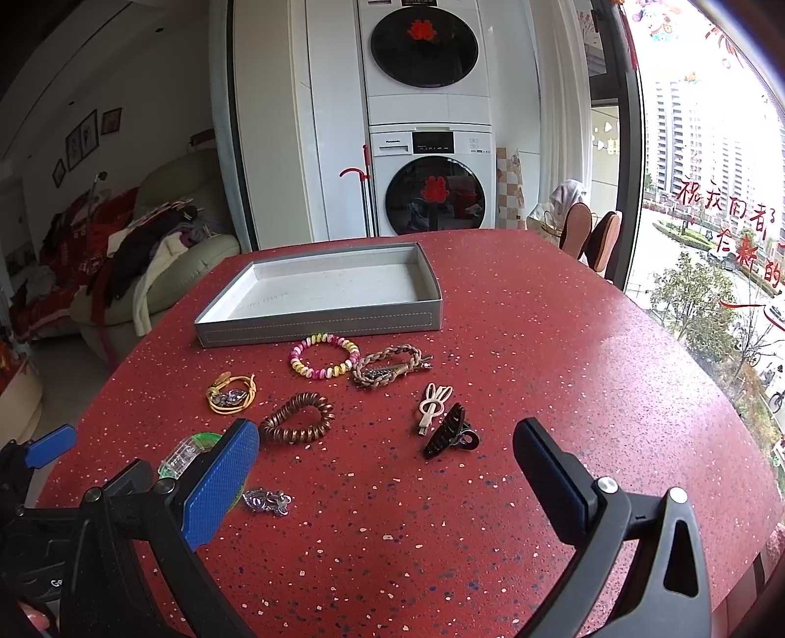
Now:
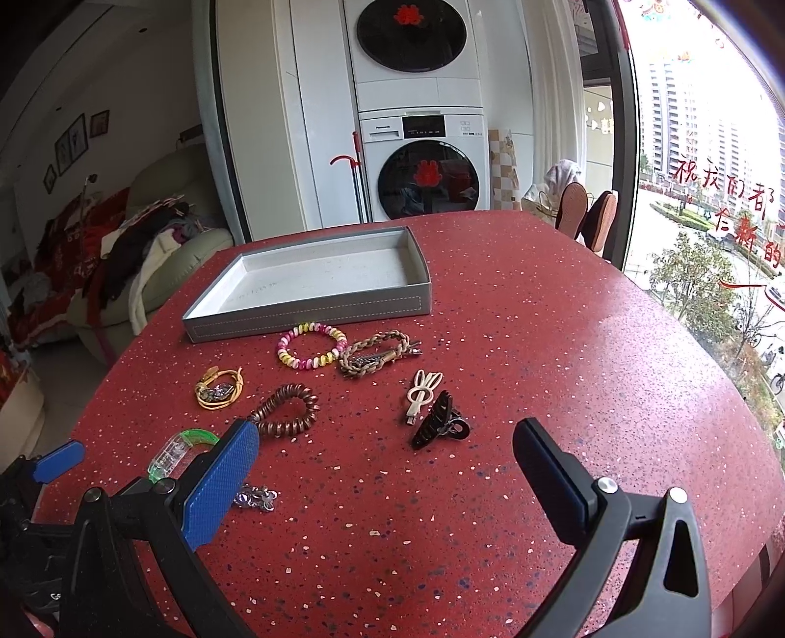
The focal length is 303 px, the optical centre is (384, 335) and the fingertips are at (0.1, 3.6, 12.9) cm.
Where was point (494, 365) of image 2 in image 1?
[501, 381]
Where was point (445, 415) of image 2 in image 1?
[457, 427]
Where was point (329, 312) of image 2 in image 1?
[342, 324]
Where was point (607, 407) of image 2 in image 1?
[607, 422]
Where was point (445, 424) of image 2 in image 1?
[456, 435]
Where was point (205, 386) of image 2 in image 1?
[217, 391]
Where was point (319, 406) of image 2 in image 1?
[334, 414]
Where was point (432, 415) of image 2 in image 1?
[444, 427]
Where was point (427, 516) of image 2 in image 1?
[438, 522]
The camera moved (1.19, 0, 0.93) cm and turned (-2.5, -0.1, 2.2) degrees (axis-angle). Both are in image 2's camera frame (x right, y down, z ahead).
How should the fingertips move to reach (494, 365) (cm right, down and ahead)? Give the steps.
In image 1: (501, 381)
Lens distortion: small
Corrected for the turn = (501, 381) rotated by (2.5, 0.1, -2.2) degrees = (502, 363)
Shift in x = 502 - 494 = 8 px, too small to triangulate
Estimated depth ≈ 24.2 cm
Right of the camera ≈ 9.3 cm
Down from the camera ≈ 2.5 cm
Offset = (right, down, depth) - fingertips = (9.3, 2.5, 24.2) - (0.1, 3.6, 12.9) = (9.2, -1.1, 11.3) cm
Between the fingers? no
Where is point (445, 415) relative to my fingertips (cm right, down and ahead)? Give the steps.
In image 1: (457, 427)
Lens distortion: too large to triangulate
Estimated depth ≈ 17.7 cm
Right of the camera ≈ 3.7 cm
Down from the camera ≈ 4.9 cm
Offset = (right, down, depth) - fingertips = (3.7, 4.9, 17.7) - (0.1, 3.6, 12.9) = (3.6, 1.3, 4.8) cm
Between the fingers? no
